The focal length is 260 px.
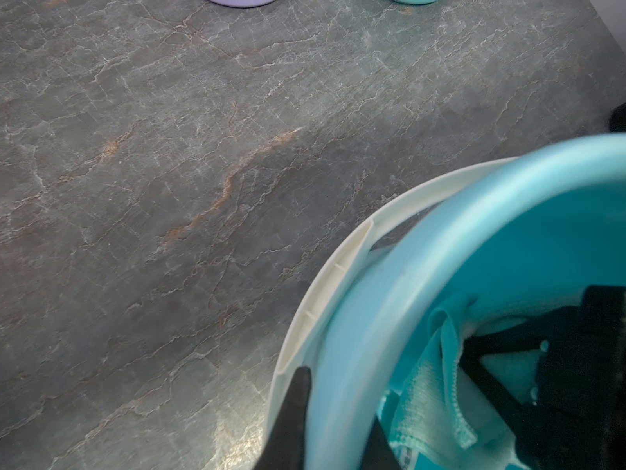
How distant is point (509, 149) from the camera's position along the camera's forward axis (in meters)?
0.315

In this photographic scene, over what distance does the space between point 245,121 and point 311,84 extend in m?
0.086

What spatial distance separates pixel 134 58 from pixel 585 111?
0.557 meters

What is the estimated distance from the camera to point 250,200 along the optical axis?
26.2cm

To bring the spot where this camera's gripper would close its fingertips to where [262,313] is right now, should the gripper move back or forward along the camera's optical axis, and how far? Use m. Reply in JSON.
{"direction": "forward", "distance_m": 0.148}

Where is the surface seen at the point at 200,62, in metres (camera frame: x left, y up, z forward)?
(0.121, 0.174, 0.283)

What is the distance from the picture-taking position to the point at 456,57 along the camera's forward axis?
1.087 ft

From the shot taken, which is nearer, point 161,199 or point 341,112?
point 161,199

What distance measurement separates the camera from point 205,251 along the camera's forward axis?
248mm

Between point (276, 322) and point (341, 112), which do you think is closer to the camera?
point (276, 322)

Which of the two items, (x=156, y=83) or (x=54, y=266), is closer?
(x=54, y=266)

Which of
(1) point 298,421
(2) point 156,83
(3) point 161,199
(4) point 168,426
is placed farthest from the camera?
(2) point 156,83

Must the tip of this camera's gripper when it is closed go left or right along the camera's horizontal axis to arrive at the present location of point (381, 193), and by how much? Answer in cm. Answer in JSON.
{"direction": "right", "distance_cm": 7.1}

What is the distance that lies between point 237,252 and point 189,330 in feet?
0.244

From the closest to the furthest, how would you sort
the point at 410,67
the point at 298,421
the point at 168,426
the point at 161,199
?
the point at 298,421 < the point at 168,426 < the point at 161,199 < the point at 410,67

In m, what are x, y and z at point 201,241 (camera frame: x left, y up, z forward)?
(0.104, -0.005, 0.249)

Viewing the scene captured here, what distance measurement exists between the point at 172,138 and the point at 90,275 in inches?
5.40

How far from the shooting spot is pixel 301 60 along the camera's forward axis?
300 millimetres

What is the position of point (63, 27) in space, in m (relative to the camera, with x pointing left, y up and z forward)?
(0.254, 0.198, 0.272)

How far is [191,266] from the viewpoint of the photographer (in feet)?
0.800

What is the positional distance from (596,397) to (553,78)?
431mm

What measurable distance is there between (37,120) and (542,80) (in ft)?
1.908

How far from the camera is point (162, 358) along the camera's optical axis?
22.7 cm

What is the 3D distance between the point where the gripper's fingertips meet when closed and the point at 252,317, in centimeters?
15.8

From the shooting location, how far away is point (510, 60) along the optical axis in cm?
34.4

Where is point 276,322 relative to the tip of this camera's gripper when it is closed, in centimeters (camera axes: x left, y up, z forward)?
(3.6, -2.6, 14.8)

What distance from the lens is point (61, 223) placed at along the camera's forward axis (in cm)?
23.7
